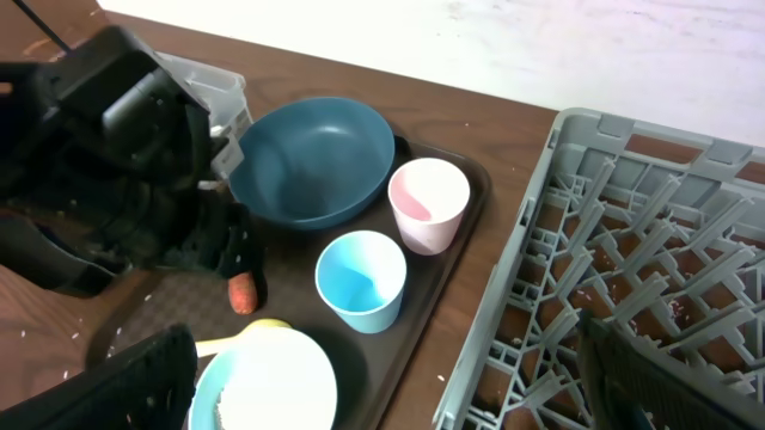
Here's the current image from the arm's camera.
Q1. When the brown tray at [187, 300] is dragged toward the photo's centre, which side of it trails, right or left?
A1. left

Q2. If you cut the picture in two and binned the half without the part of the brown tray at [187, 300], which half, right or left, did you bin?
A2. right

